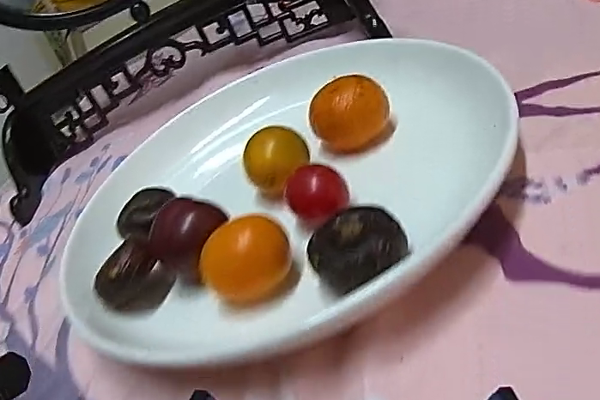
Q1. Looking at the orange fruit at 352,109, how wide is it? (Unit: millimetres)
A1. 44 millimetres

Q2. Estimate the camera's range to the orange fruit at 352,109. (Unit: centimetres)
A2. 27 centimetres

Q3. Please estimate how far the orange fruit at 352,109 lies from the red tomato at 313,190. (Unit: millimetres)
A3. 63 millimetres

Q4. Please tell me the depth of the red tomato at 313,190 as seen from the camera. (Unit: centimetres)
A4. 24 centimetres

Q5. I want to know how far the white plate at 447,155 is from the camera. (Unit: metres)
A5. 0.26 metres

